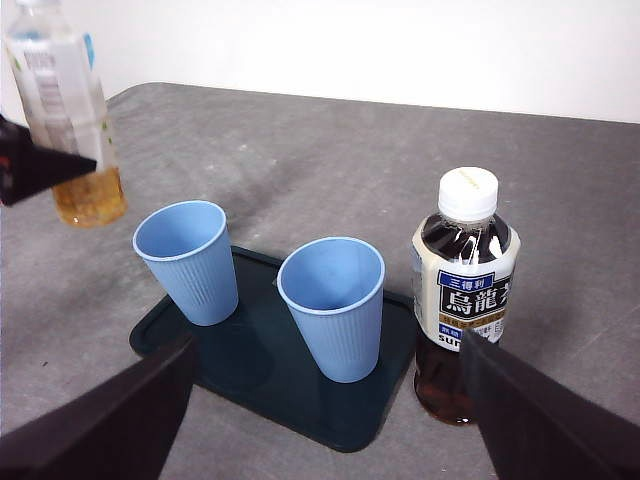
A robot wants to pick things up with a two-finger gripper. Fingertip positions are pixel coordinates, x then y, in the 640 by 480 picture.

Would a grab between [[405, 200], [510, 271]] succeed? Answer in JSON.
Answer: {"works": true}

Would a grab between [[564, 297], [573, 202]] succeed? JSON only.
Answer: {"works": false, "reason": "misses"}

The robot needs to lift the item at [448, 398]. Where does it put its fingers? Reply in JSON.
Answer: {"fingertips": [[405, 230], [531, 241]]}

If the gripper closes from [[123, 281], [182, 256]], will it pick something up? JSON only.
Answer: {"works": true}

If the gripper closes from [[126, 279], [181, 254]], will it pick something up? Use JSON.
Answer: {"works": true}

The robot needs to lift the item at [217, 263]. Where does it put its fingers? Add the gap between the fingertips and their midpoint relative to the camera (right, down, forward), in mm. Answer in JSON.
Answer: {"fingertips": [[151, 283], [232, 230]], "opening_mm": 90, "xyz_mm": [-126, 16, 423]}

